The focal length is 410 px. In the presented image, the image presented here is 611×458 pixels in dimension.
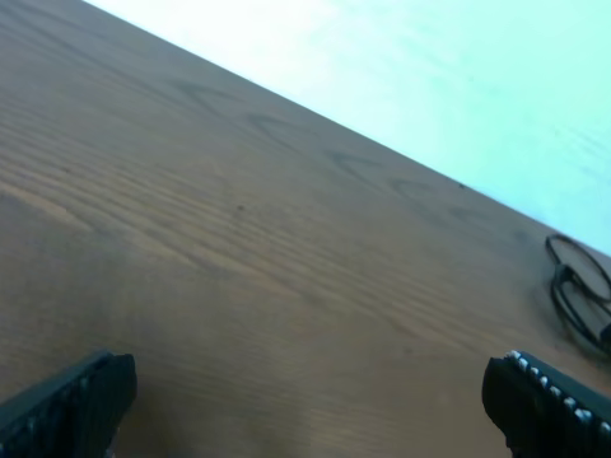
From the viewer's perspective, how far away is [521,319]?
0.469m

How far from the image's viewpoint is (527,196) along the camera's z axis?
0.696m

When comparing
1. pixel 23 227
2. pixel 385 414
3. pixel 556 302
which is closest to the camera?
pixel 23 227

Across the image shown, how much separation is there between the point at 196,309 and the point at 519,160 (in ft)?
1.908

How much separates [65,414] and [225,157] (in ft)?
1.164

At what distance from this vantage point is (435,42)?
53.6cm

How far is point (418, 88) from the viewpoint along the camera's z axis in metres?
0.575

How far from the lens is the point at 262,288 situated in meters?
0.319

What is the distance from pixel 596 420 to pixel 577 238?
834 mm

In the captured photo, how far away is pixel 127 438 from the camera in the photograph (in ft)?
0.683

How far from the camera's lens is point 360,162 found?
553mm

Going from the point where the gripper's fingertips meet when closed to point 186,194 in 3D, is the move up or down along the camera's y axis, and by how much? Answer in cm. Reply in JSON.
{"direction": "up", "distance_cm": 6.3}

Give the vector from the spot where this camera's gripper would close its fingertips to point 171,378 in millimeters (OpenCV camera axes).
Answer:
(-78, 52, 144)

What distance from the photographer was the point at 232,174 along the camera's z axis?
0.400 m

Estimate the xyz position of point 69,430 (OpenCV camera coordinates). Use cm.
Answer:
(-4.6, 3.9, 8.1)

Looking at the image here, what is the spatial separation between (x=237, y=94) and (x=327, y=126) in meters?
0.134

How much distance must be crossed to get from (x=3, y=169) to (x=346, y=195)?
1.050ft

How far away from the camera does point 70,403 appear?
8.0cm

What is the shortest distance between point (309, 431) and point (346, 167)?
0.340 meters

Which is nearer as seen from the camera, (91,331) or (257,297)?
(91,331)

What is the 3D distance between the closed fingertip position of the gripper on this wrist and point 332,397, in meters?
0.202

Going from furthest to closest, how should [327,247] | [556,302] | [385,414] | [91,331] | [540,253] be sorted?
[540,253], [556,302], [327,247], [385,414], [91,331]

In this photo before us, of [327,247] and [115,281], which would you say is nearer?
[115,281]

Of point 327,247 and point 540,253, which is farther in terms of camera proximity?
point 540,253

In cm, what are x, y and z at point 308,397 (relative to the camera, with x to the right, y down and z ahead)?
(0.2, 11.1, 27.1)

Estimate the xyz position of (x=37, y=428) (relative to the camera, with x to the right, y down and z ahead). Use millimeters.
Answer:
(-46, 34, 71)

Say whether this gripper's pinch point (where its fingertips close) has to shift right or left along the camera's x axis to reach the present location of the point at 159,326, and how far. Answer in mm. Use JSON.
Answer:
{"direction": "left", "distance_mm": 91}
